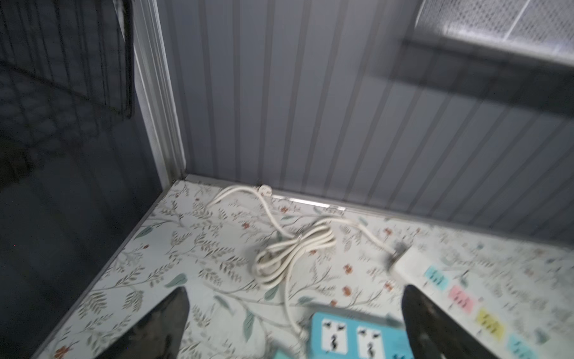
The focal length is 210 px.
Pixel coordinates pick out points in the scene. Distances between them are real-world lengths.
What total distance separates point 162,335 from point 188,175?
522 mm

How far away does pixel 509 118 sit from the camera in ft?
1.282

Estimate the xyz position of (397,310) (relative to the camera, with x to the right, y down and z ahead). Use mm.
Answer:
(185, 205, 356)

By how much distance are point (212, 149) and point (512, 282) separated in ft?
2.264

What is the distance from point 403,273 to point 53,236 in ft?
1.738

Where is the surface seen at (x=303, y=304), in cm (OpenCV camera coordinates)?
(2.6, 18.7, 34.6)

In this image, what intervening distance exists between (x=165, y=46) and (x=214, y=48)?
9.4 centimetres

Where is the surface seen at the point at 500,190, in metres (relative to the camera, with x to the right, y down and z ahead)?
(0.500, 0.023, 0.484)

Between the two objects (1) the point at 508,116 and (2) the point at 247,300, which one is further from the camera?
(1) the point at 508,116

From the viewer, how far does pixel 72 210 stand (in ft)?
1.053

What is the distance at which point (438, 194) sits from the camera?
51.3 centimetres

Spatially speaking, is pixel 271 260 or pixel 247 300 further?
pixel 271 260

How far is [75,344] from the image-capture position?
27.9 cm

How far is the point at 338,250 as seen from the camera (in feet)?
1.406

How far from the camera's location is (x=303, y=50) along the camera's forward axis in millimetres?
370

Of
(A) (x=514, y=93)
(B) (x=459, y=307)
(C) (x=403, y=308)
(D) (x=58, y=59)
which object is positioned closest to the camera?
(C) (x=403, y=308)

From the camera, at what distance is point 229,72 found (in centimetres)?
40.9

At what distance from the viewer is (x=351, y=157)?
1.583ft

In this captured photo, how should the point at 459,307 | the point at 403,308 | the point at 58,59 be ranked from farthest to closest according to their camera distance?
the point at 459,307 → the point at 58,59 → the point at 403,308

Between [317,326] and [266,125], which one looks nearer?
[317,326]

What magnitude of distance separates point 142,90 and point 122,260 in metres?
0.284

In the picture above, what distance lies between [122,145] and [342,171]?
0.443m

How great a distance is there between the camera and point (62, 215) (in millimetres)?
309
